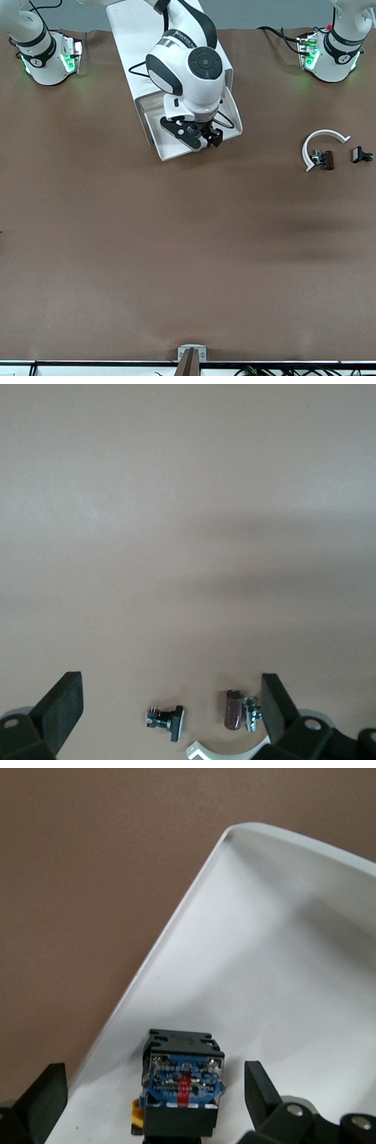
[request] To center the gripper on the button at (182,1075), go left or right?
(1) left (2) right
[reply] 2
